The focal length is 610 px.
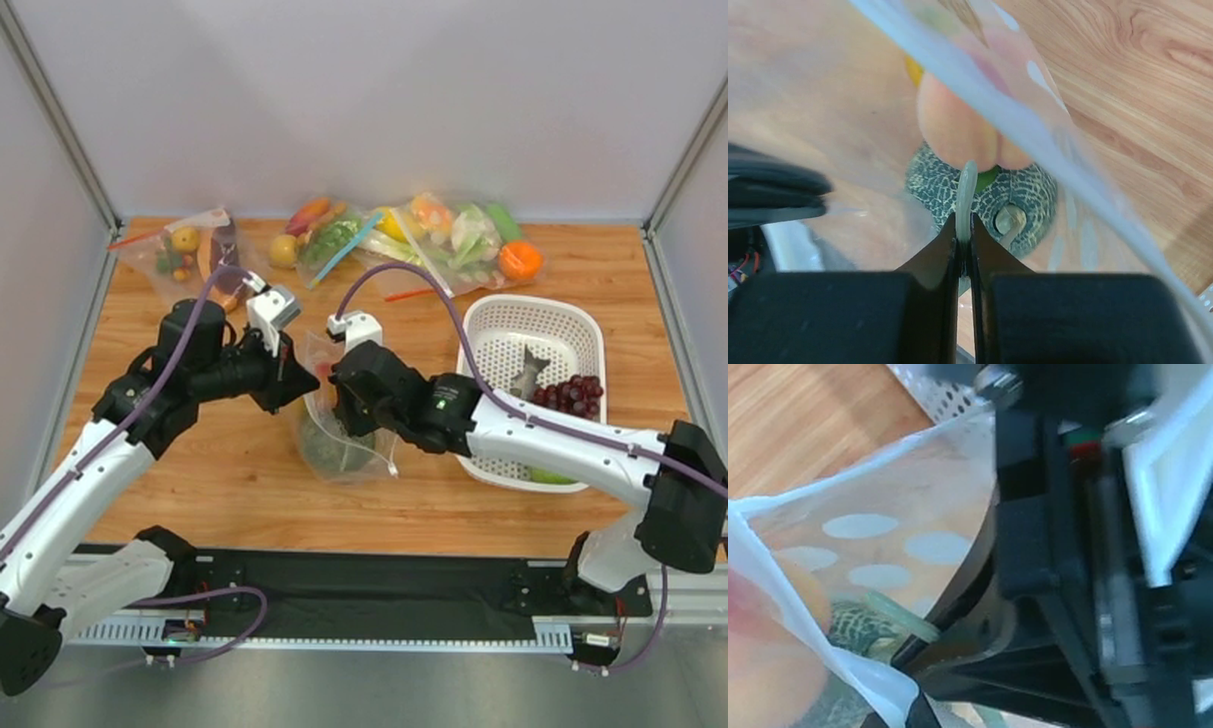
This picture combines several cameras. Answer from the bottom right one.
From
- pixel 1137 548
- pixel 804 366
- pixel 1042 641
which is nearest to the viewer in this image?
pixel 1137 548

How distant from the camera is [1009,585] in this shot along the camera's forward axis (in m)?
0.12

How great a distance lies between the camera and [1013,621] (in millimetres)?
137

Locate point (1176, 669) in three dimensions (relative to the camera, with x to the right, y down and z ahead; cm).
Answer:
(4.0, 2.4, 12.1)

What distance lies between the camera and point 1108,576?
0.393 feet

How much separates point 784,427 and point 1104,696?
0.32 metres

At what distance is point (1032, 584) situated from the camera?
0.12 m

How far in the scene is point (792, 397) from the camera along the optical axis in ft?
1.38

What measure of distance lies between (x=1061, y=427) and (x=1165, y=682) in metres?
0.06

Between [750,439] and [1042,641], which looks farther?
[750,439]

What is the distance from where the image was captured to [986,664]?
0.18 meters

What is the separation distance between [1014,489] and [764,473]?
0.30m

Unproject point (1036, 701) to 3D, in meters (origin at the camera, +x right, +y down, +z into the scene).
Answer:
(0.021, 0.051, 0.194)

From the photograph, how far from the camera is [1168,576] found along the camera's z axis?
120 millimetres

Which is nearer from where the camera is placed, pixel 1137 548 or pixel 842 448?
pixel 1137 548

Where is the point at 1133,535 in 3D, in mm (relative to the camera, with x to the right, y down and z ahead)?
(31, -2, 120)

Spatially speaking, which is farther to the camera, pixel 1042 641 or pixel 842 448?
pixel 842 448

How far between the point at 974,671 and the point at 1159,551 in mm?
86

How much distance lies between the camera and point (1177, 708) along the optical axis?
138 mm

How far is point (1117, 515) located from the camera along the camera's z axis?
12.3 cm

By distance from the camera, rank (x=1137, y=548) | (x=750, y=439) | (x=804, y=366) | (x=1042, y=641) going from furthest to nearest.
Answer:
(x=804, y=366) > (x=750, y=439) > (x=1042, y=641) > (x=1137, y=548)

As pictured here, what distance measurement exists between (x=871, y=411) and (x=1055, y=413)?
1.196 feet

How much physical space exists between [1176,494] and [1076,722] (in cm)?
10.7
